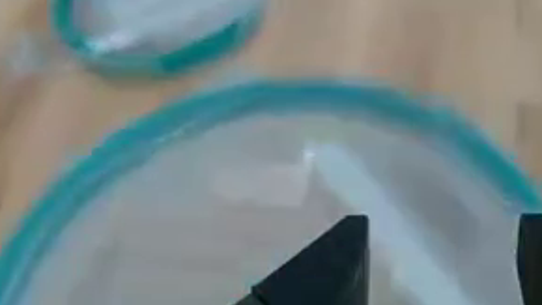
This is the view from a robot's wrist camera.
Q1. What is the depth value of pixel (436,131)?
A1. 27.6 centimeters.

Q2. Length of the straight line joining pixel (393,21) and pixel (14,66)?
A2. 19.7 centimeters.

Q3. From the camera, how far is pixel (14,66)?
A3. 33.4 centimeters.

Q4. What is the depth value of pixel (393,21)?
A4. 33.4 centimeters.

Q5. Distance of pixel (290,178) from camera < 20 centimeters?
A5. No.

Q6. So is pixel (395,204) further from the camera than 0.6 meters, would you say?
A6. No.

